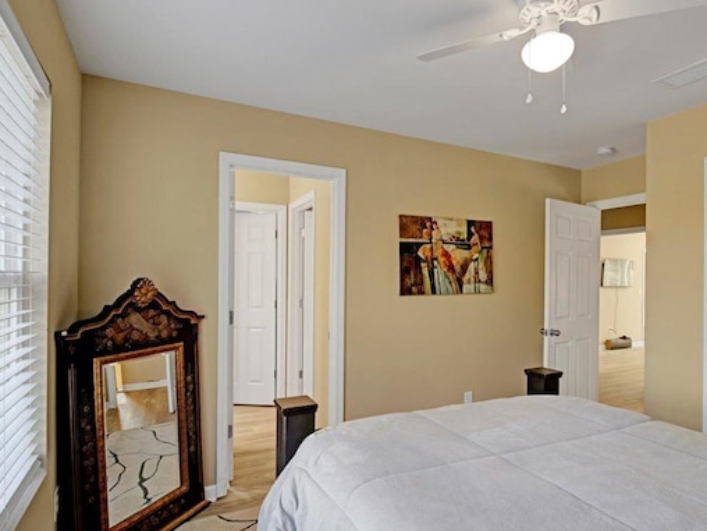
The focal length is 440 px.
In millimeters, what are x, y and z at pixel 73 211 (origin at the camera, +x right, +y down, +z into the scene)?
(-1409, -273, 2271)

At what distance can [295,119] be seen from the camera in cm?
303

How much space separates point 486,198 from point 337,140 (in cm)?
146

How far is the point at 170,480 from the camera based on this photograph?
243cm

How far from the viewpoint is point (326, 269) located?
12.3 feet

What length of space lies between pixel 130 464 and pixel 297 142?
214 cm

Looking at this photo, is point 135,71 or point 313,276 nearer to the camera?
point 135,71

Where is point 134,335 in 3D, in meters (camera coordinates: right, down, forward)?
(-1.12, 0.36, 2.29)

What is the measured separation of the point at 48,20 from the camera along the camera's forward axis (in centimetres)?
174

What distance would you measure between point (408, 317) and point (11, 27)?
278 cm

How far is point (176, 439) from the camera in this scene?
248 cm

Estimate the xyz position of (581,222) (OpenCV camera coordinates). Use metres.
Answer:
(2.07, -0.39, 3.88)

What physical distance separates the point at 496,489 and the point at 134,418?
1.89 m

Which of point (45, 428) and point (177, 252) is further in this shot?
point (177, 252)

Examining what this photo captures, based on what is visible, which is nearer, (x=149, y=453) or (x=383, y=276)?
(x=149, y=453)

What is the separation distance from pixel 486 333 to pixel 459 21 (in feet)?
8.48

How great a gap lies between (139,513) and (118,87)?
90.2 inches

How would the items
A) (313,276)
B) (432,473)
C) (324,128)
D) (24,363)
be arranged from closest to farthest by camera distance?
(432,473) < (24,363) < (324,128) < (313,276)

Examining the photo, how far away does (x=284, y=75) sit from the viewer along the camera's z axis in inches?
96.8

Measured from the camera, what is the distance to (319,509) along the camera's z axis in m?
1.32

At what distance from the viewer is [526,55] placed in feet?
5.30

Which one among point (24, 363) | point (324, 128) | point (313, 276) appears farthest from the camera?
point (313, 276)

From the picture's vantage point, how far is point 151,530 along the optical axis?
2.25 m
